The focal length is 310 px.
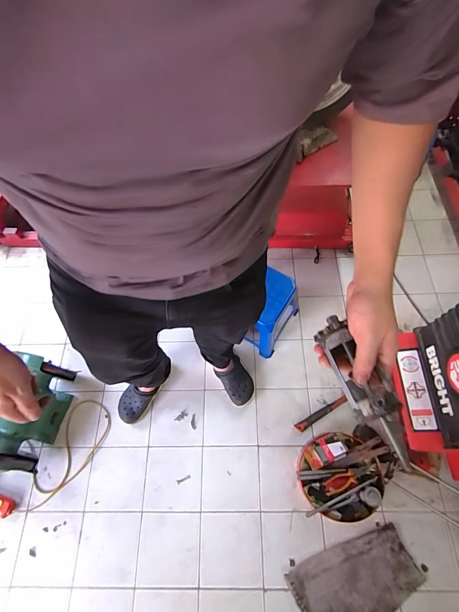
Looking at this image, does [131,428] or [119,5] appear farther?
[131,428]

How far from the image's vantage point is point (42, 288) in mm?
1440

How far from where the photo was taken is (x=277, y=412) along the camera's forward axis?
3.763 ft

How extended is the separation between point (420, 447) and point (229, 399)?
0.62 metres

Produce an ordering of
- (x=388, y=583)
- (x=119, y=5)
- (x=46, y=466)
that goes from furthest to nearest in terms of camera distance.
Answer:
(x=46, y=466) > (x=388, y=583) > (x=119, y=5)

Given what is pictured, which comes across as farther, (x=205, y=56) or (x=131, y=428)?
(x=131, y=428)

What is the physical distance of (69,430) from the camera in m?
1.14

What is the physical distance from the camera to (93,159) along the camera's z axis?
0.653 feet

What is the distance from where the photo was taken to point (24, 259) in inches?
57.27

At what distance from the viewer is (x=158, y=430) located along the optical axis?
1130mm

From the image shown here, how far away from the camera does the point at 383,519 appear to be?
0.99 meters

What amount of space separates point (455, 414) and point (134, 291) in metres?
0.85

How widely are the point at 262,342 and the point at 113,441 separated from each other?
648mm

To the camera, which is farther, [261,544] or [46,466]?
[46,466]

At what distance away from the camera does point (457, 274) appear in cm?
129.9

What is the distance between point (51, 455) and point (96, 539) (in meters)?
0.32

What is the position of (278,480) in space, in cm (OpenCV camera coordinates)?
(16.7, 59.8, 105.6)

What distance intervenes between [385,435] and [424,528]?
0.929 ft

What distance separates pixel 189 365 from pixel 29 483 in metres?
0.68

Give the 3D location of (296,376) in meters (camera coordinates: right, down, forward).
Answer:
(0.262, 0.278, 1.207)

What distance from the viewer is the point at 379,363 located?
335mm

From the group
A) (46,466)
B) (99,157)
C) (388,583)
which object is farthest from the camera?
(46,466)

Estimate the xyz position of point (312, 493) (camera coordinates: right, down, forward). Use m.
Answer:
(0.276, 0.625, 1.024)
